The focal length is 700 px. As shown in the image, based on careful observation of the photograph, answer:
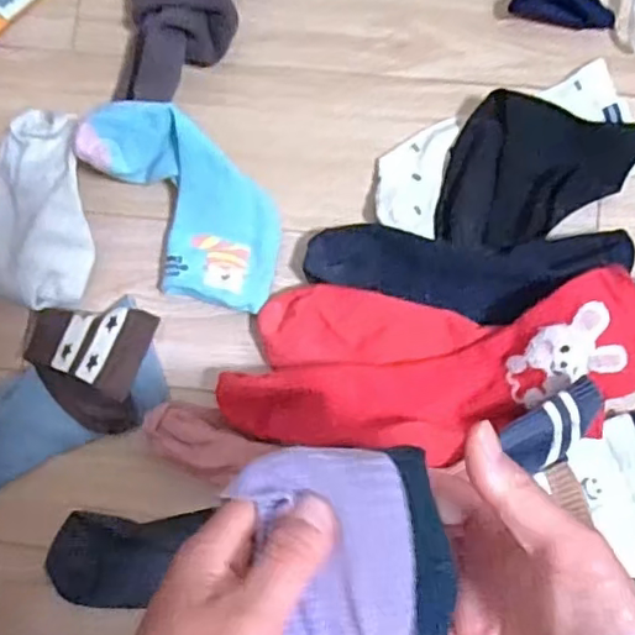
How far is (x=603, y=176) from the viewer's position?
50.0cm

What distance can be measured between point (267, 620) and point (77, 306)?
319 mm

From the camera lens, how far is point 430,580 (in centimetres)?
27.2

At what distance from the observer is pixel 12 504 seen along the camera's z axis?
1.559ft

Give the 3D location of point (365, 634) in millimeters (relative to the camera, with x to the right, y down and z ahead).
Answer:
(19, 127, 266)

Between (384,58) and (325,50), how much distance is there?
4.5 centimetres

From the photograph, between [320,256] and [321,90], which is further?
[321,90]

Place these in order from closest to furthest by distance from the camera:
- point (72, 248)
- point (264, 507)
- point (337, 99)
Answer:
point (264, 507)
point (72, 248)
point (337, 99)

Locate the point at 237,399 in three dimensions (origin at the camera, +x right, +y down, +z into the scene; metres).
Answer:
(-0.053, 0.055, 0.455)

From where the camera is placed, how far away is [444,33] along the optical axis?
55.1 centimetres

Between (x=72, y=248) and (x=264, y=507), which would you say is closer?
(x=264, y=507)

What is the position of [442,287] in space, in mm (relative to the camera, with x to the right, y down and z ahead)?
(86, -20, 489)

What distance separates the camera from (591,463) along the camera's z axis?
1.532 feet

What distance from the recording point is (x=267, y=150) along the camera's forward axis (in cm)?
53.1

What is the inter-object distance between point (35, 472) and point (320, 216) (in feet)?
0.900

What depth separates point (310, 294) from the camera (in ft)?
1.590

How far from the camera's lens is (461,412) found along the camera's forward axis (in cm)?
44.3

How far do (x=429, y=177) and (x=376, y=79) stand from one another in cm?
9.1

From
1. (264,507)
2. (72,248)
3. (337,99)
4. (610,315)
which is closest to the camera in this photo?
(264,507)

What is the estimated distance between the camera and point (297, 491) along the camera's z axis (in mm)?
278

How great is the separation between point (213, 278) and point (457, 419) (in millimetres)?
194

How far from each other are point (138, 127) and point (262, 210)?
0.320 feet

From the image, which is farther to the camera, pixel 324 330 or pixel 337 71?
pixel 337 71
